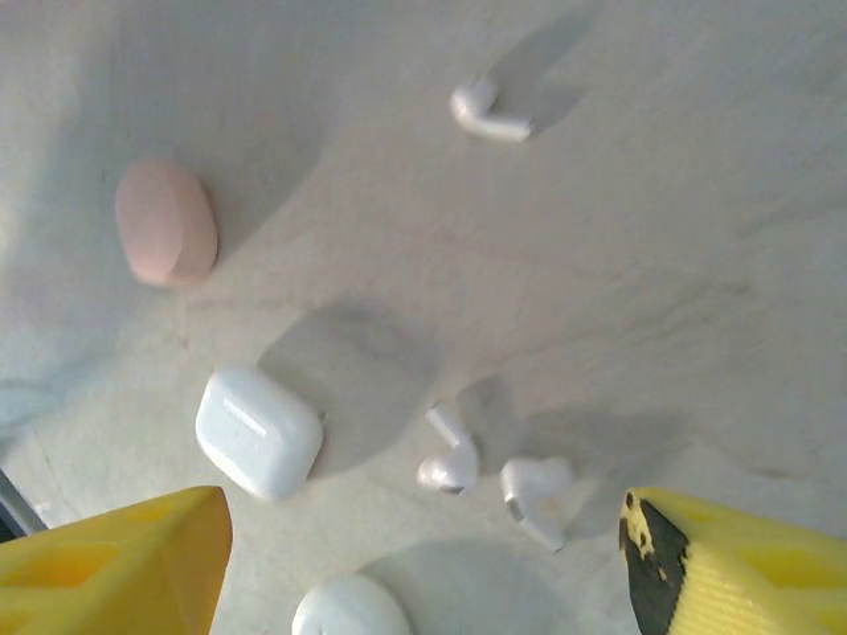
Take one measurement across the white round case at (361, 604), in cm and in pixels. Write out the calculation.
Actual size ≈ 4.0 cm
Endpoints: (299, 604), (399, 604)
Size in the image = 399 − 299 = 100 px
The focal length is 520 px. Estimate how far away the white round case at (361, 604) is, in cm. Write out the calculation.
Depth = focal length × actual size / size in the image = 520 × 4.0 / 100 = 20.8 cm
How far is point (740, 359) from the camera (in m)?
0.155
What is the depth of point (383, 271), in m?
0.209
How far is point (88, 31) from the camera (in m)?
0.298
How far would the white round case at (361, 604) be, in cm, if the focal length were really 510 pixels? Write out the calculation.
Depth = focal length × actual size / size in the image = 510 × 4.0 / 100 = 20.4 cm
